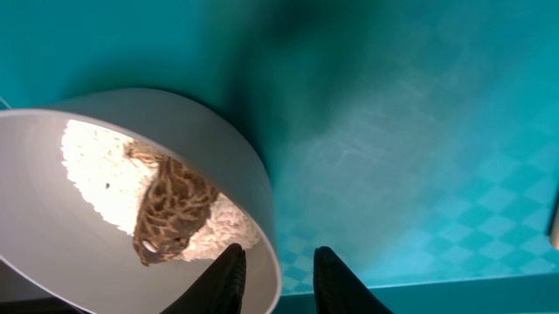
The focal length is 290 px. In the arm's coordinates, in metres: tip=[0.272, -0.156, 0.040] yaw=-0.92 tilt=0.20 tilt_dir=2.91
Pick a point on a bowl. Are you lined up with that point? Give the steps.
Bowl: pixel (68, 251)
Where the gripper would land: (292, 179)
Gap right in the image: about -0.103 m
Gap up in the image: about -0.031 m
Image right, in the arm's axes = (cos(yaw), sin(yaw)) = (cos(-0.92), sin(-0.92)) = (0.606, -0.796)
Image up, in the arm's axes = (-sin(yaw), cos(yaw)) = (0.796, 0.606)
Move = gap right * image right + gap up * image up = -0.103 * (0.606, -0.796) + (-0.031) * (0.796, 0.606) = (-0.087, 0.063) m
Goal = tip + move = (0.272, -0.156) + (-0.087, 0.063) = (0.185, -0.093) m
Distance to move = sqrt((-0.087)^2 + 0.063^2) = 0.107 m
Lined up (within 0.02 m)? 0.107 >= 0.02, so no
